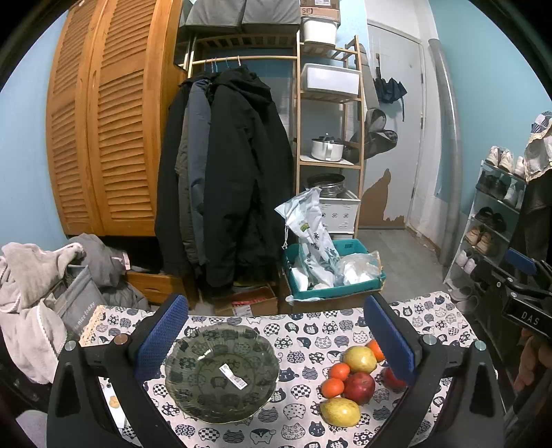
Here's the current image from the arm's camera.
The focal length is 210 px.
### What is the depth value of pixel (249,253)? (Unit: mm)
About 791mm from the camera.

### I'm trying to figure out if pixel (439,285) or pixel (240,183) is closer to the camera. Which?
It's pixel (240,183).

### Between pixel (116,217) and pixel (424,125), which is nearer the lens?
Pixel (116,217) sits closer.

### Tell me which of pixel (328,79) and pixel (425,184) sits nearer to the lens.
pixel (328,79)

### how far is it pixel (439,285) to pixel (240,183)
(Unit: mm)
Around 1448mm, point to point.

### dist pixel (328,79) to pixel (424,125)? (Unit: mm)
approx 1446mm

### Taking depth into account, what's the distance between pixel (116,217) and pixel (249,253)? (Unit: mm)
I'd say 608mm.

